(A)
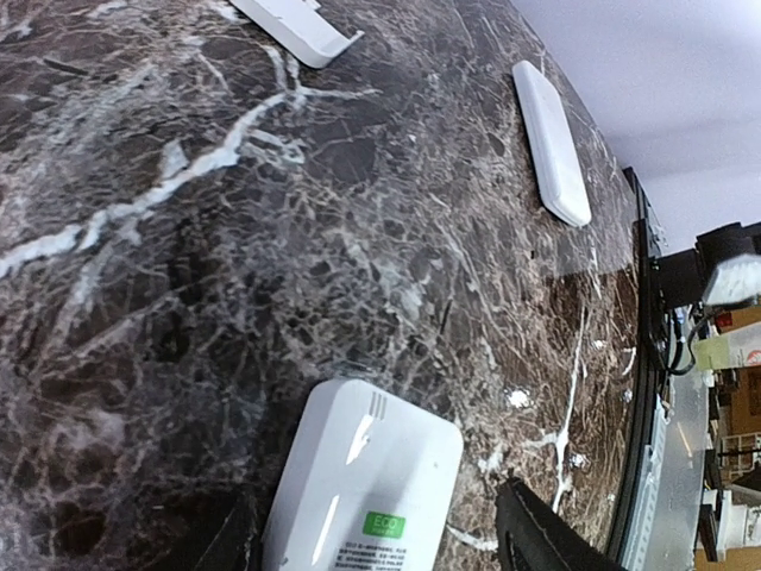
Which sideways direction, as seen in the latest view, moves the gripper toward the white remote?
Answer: Right.
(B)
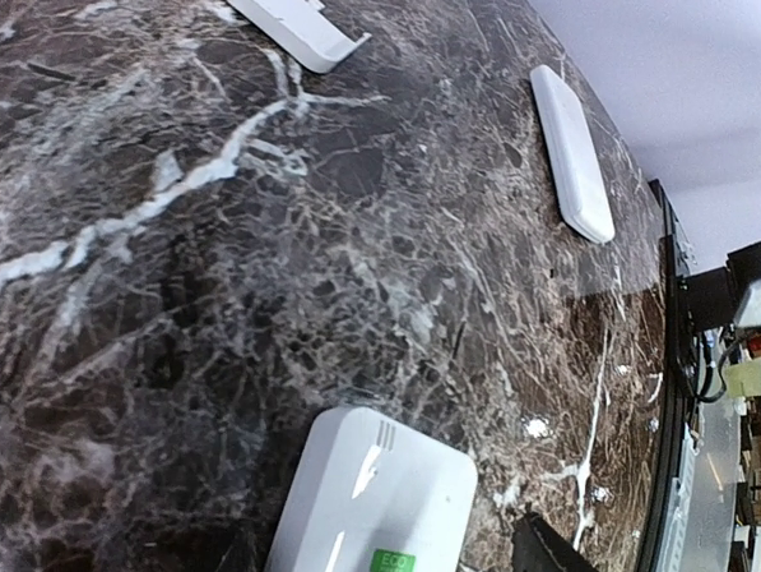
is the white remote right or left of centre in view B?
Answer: Right.
